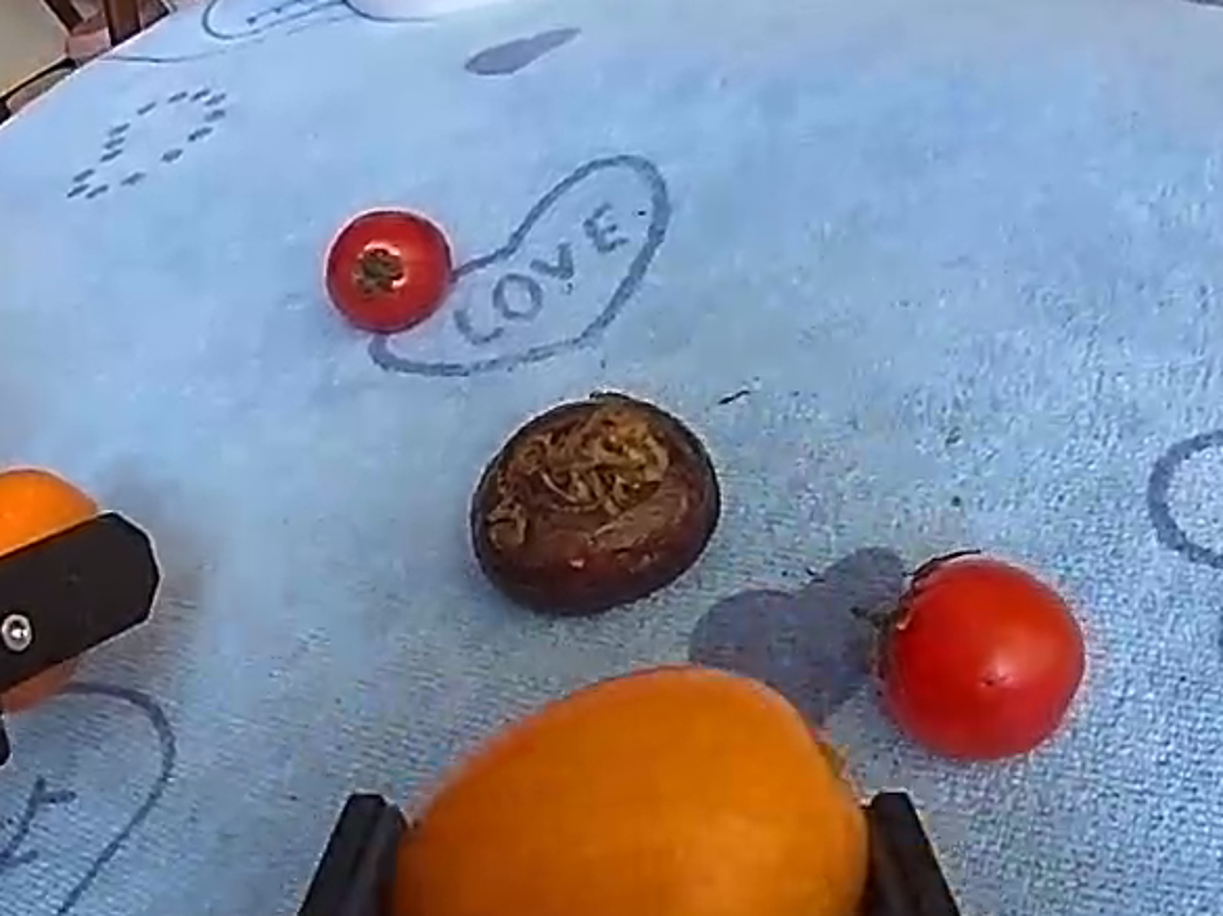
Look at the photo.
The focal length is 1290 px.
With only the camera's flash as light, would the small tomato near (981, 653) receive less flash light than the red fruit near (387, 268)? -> No.
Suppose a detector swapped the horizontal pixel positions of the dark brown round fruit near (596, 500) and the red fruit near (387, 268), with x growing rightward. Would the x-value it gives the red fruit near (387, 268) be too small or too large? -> Too large.
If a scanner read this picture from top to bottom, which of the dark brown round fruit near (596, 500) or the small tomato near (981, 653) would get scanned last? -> The small tomato.
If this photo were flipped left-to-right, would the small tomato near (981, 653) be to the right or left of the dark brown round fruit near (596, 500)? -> Left.
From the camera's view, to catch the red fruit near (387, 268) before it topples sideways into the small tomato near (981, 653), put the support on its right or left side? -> Right.
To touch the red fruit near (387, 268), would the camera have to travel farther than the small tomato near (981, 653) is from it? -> Yes.
